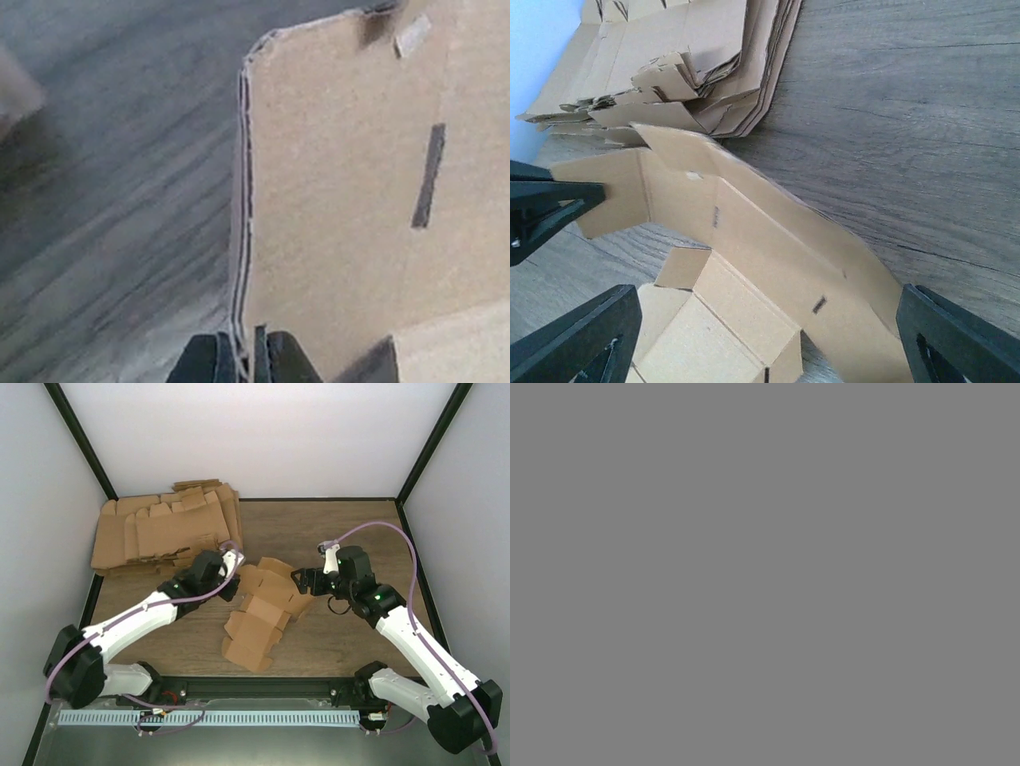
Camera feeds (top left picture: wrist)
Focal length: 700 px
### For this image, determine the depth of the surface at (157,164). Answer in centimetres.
~27.4 cm

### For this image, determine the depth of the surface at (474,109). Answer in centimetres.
~16.2 cm

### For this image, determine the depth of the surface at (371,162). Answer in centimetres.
~15.3 cm

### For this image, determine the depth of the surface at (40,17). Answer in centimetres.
~29.6 cm

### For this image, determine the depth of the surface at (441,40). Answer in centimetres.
~14.5 cm

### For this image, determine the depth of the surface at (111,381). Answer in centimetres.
~24.7 cm

